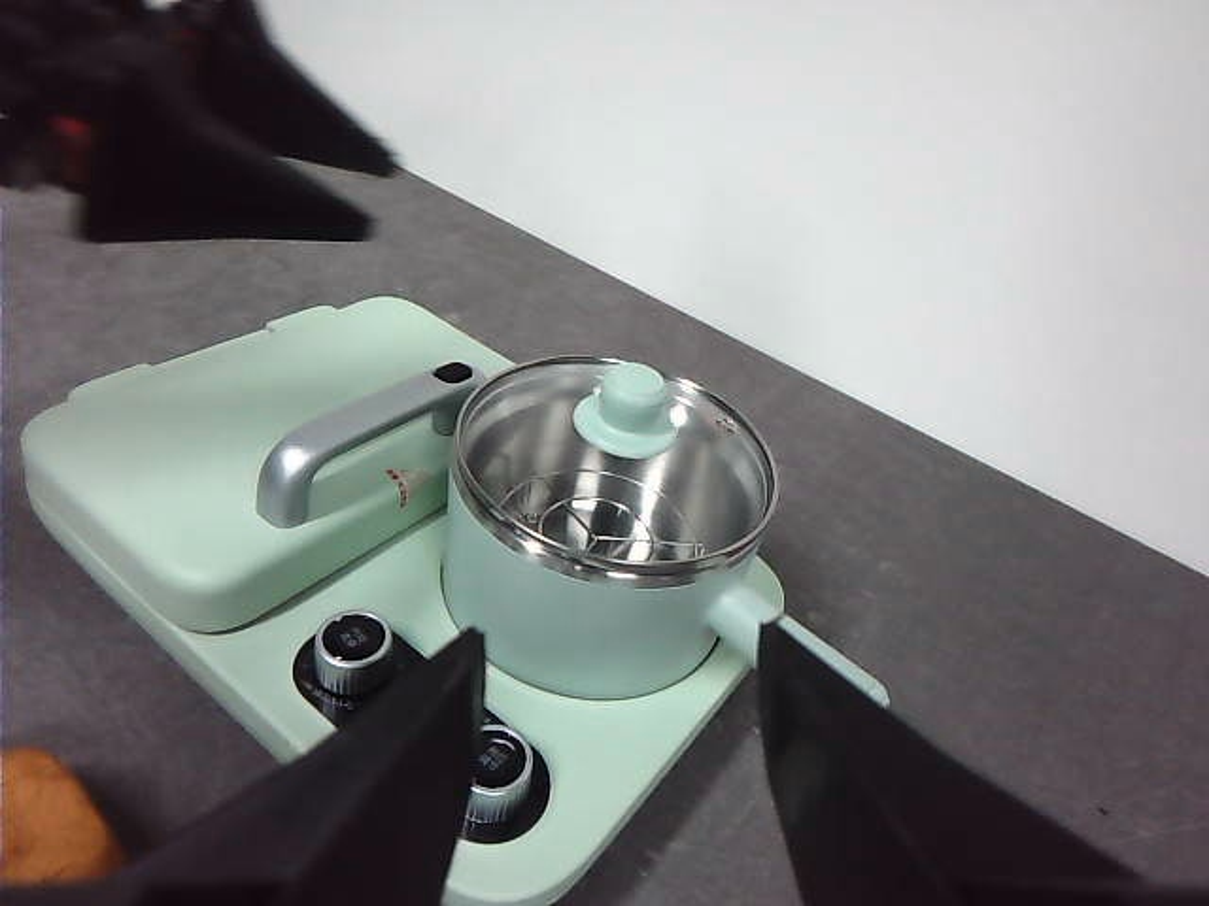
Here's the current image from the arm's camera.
the lid at <594, 499> measured length ... 153 millimeters
